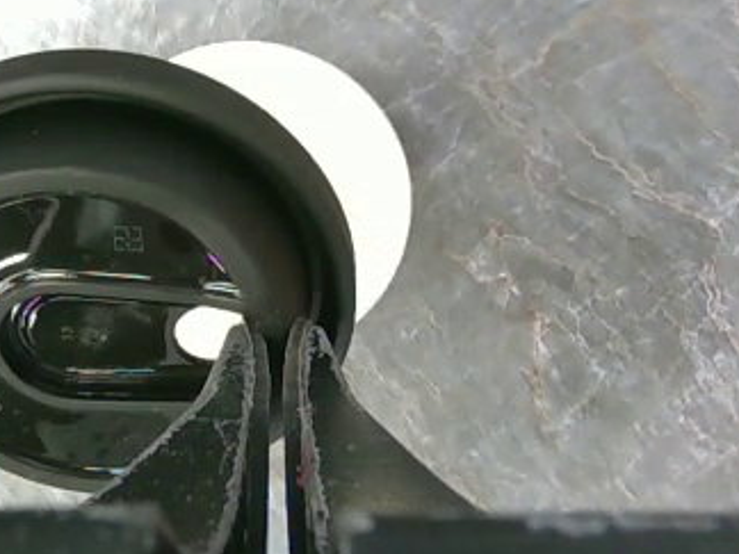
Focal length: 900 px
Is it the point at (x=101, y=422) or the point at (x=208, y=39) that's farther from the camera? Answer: The point at (x=208, y=39)
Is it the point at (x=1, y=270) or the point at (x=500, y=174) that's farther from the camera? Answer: The point at (x=500, y=174)
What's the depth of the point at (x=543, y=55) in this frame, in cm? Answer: Approximately 32.1 centimeters
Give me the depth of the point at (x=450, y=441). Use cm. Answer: Approximately 35.8 centimeters
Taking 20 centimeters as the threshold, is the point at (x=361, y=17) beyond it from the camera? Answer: Yes
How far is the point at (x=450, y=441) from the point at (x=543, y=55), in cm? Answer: Approximately 15.1 centimeters
